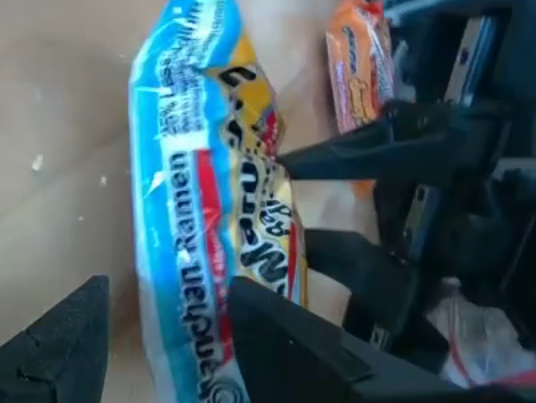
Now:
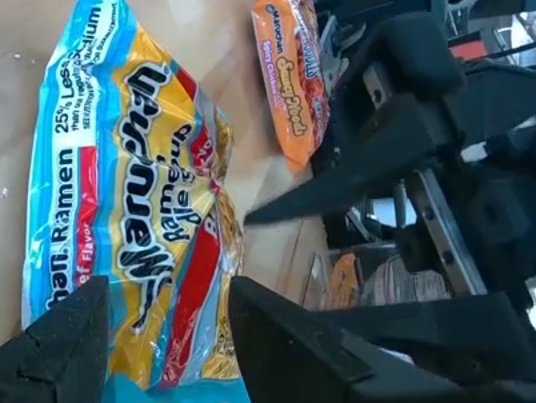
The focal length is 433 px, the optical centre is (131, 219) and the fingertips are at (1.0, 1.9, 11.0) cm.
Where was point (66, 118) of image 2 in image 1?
[173, 120]
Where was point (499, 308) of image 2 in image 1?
out of view
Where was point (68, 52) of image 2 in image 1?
[165, 49]
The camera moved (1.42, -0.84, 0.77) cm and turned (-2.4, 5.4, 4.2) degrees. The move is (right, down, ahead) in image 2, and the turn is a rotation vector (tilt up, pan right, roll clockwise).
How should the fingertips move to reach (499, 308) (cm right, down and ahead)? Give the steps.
In image 1: out of view, so can't triangulate
Depth ≈ 14.6 cm
Right of the camera ≈ 12.6 cm
Down from the camera ≈ 3.1 cm
Offset = (right, down, depth) - fingertips = (12.6, 3.1, 14.6) - (1.0, 1.9, 11.0) = (11.6, 1.2, 3.6) cm
Is that point where the fingertips would close? no
